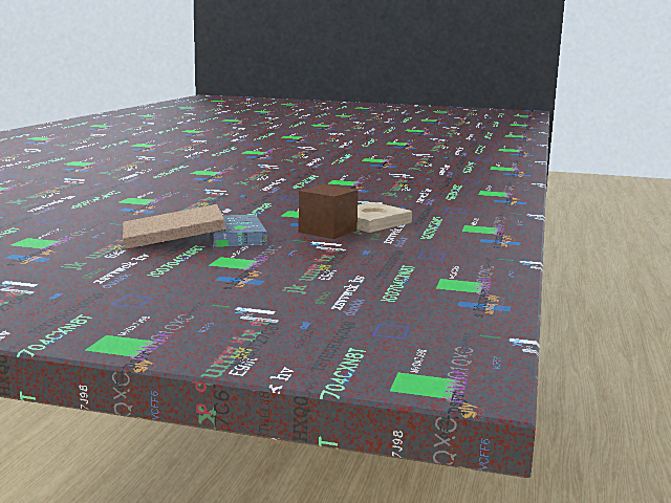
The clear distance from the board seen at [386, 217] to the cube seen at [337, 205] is 0.4 centimetres.
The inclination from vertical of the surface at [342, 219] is 0°.
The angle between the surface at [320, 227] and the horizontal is 90°.
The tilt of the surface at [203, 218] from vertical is 82°.
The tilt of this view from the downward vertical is 74°.
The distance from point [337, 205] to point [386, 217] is 6.4 centimetres.
